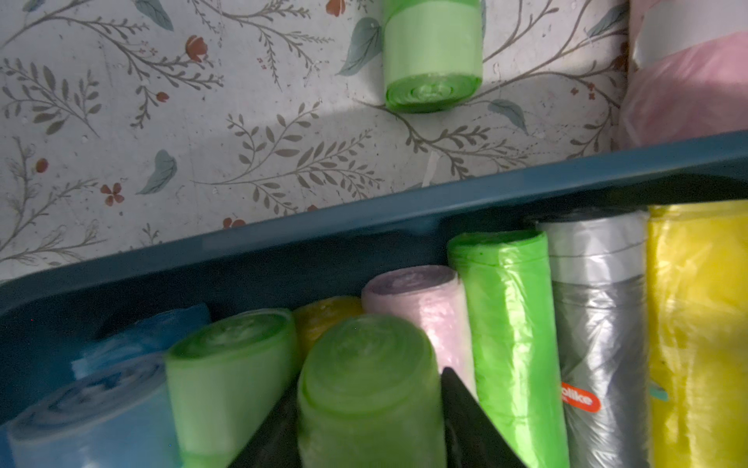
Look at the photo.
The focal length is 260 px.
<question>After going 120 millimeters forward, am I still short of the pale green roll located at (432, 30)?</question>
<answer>No.</answer>
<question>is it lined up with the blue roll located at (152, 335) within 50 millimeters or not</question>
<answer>No.</answer>
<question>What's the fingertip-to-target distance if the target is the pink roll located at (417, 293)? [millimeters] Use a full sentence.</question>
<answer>The distance from the fingertips to the pink roll located at (417, 293) is 34 millimeters.</answer>
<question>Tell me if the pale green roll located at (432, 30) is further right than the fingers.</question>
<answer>Yes.</answer>
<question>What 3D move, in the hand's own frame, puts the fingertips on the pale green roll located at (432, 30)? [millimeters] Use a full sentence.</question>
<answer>Measured from the fingertips in the tool frame, the pale green roll located at (432, 30) lies 23 millimeters to the right, 108 millimeters up and 66 millimeters forward.</answer>
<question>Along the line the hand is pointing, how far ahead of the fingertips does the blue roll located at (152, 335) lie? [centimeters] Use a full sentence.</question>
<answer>Moving straight along its axis, the tool tip reaches the level of the blue roll located at (152, 335) after 1.8 centimeters.</answer>
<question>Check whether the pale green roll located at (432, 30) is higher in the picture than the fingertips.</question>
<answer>Yes.</answer>
